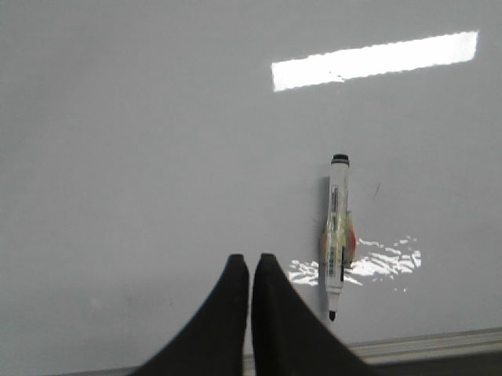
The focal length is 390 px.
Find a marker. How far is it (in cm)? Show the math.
Position in the image: (337, 227)
Endpoints: (332, 320), (339, 154)
Span in the image = √((339 - 332)² + (320 - 154)²) = 166 px
Real span ≈ 13.5 cm
Depth = focal length × real span / span in the image = 390 × 13.5 / 166 = 31.7 cm
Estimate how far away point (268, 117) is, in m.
0.369
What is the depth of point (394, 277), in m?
0.329
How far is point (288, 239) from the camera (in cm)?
33.9
